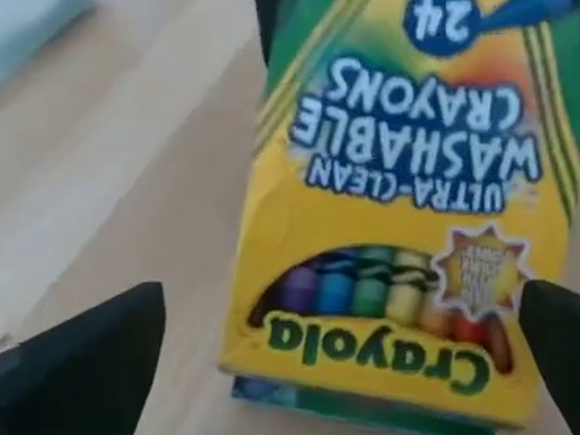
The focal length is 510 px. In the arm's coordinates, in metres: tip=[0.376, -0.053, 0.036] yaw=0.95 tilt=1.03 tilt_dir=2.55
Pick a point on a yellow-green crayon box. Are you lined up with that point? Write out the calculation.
Yellow-green crayon box: pixel (426, 130)
Spot straight below the gripper: (345, 326)
Error right in the image: about 0.019 m
Error up in the image: about 0.032 m
Image right, in the arm's axes = (cos(yaw), sin(yaw)) = (cos(0.95), sin(0.95)) = (0.582, 0.813)
Image up, in the arm's axes = (-sin(yaw), cos(yaw)) = (-0.813, 0.582)
Move = error right * image right + error up * image up = 0.019 * (0.582, 0.813) + 0.032 * (-0.813, 0.582) = (-0.015, 0.034) m
Target = tip + move = (0.376, -0.053) + (-0.015, 0.034) = (0.361, -0.019) m
Length of the move = sqrt((-0.015)^2 + 0.034^2) = 0.037 m
Lined up (within 0.02 m)? 0.037 >= 0.02, so no
